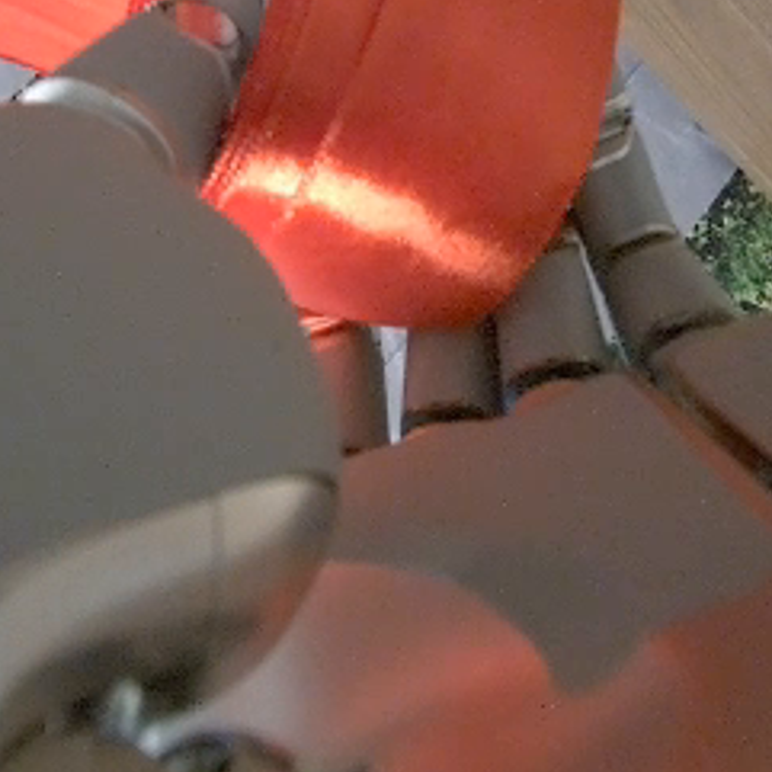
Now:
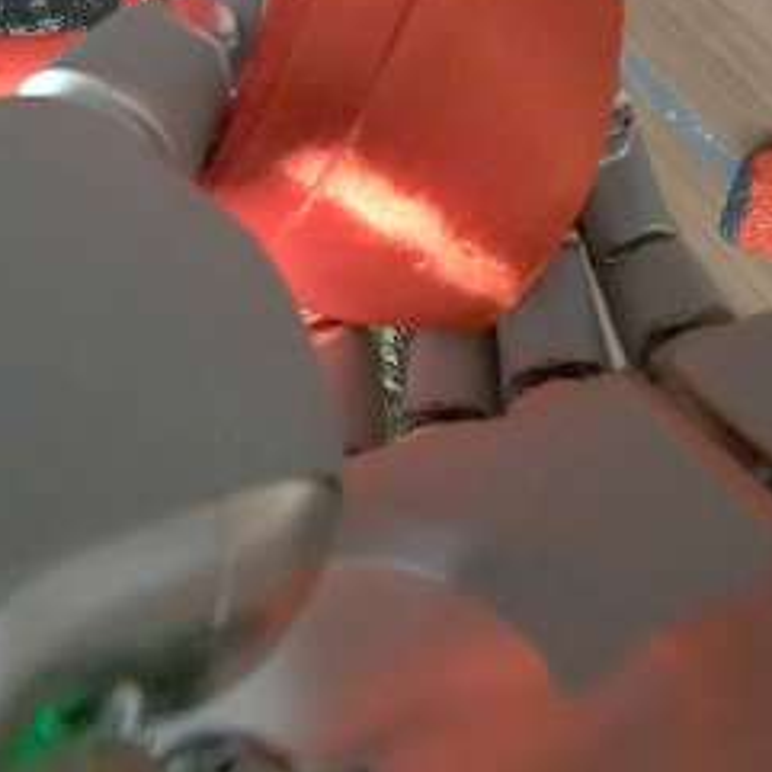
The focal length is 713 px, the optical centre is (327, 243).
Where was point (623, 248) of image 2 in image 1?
on the gripper
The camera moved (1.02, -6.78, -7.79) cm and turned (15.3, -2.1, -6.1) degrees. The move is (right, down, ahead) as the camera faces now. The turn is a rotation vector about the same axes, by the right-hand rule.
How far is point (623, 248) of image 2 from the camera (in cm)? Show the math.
Same point in image 1: it moves with the camera, so can't triangulate
Depth by eye ≈ 11.9 cm
